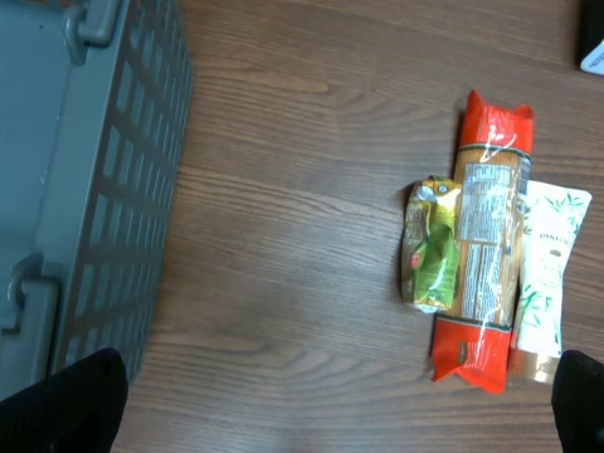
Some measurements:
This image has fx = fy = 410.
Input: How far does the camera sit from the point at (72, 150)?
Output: about 177 millimetres
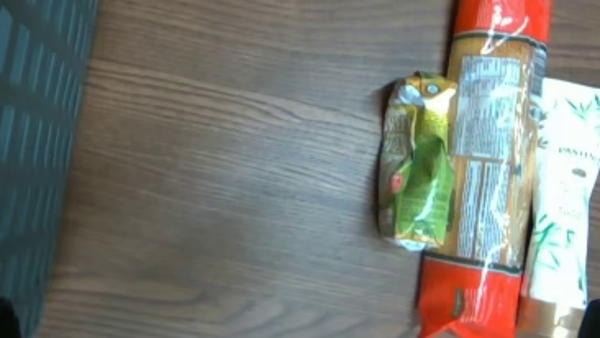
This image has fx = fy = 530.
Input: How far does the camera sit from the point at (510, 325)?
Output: about 418 millimetres
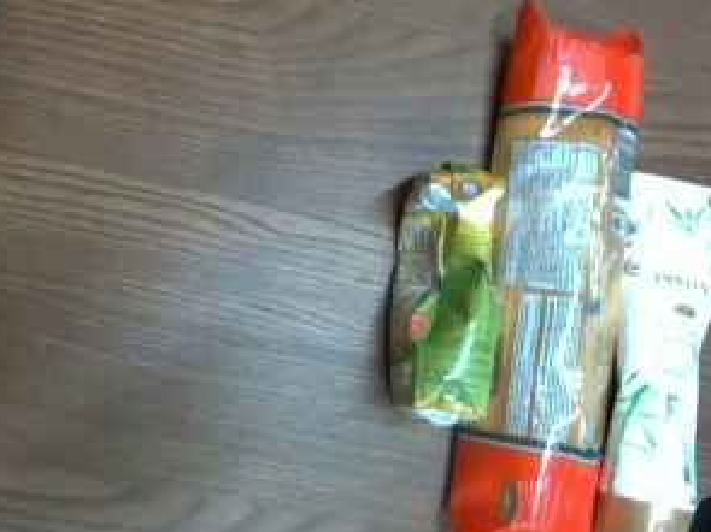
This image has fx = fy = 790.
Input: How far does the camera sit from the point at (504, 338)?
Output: about 427 millimetres
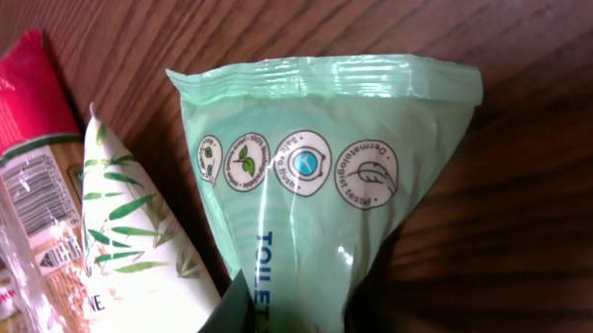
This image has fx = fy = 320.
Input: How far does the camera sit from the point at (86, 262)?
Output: about 117 millimetres
